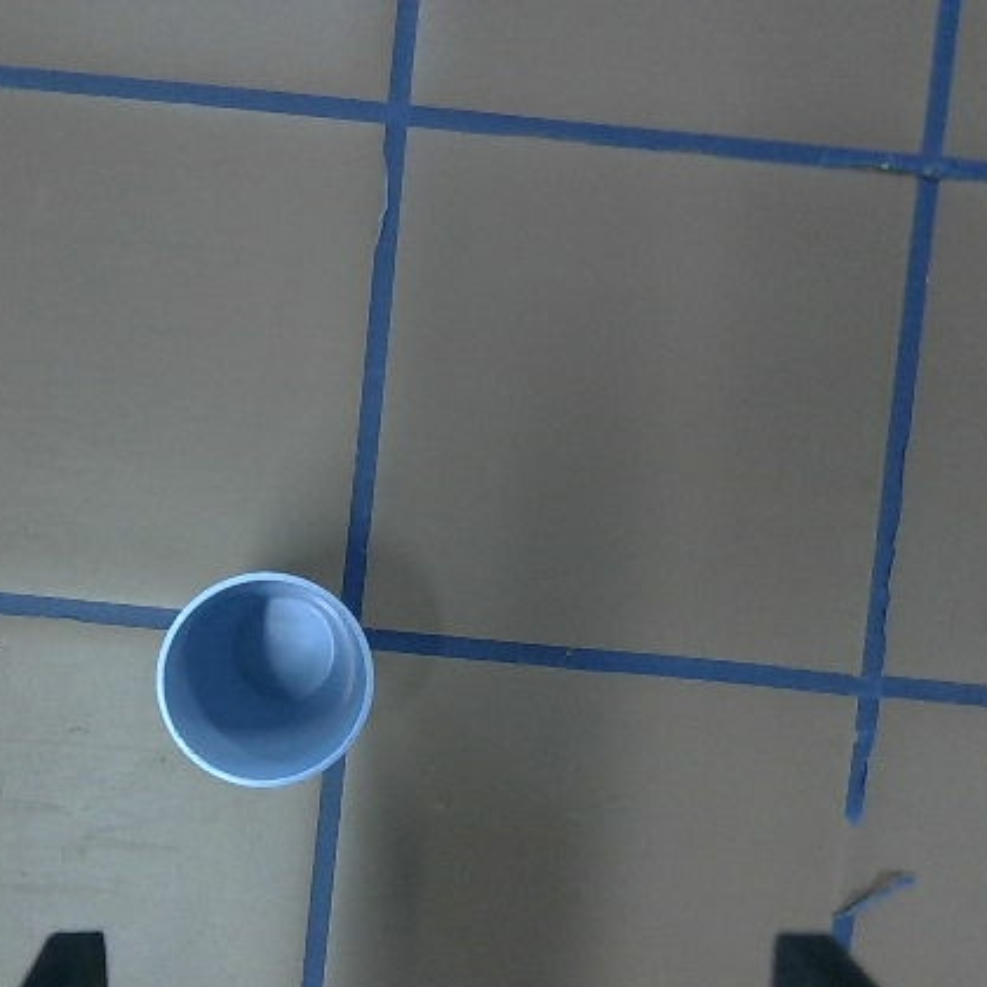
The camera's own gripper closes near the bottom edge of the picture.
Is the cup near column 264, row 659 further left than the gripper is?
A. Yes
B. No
A.

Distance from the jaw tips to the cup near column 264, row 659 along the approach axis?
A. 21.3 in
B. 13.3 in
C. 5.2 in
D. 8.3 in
B.

